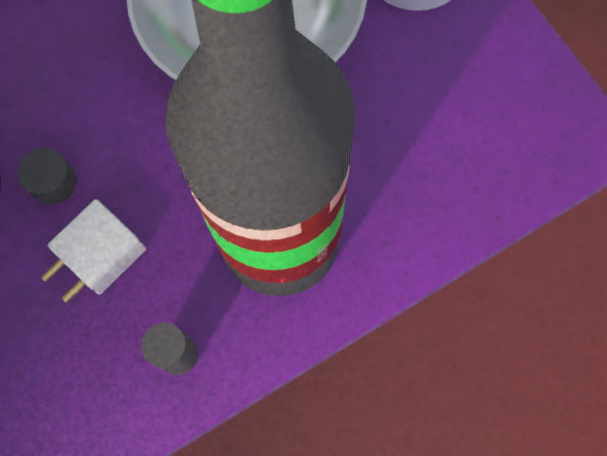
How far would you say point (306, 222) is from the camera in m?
0.331

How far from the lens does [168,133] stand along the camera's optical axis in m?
0.299

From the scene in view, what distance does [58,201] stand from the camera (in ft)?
1.595

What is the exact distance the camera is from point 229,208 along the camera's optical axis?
30.3 centimetres

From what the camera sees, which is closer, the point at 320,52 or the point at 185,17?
the point at 320,52

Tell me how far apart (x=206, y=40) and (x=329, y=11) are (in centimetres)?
30.5

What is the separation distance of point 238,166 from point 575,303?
106.0 cm

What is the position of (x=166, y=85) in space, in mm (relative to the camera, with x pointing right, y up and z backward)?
(-93, 96, -511)

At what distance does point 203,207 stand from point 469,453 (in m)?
0.944

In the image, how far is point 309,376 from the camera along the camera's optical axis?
119.1 cm

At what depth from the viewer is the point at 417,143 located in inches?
19.58

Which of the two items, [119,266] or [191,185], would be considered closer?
[191,185]

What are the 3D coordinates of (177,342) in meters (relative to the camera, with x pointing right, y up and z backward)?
(-0.069, -0.063, -0.414)

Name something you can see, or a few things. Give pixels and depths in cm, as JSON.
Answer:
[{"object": "charger", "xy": [94, 249], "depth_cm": 45.3}]

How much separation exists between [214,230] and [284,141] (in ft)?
0.358

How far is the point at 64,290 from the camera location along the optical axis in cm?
47.3

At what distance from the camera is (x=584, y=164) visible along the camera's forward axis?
0.492 m

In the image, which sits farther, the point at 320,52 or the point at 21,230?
the point at 21,230
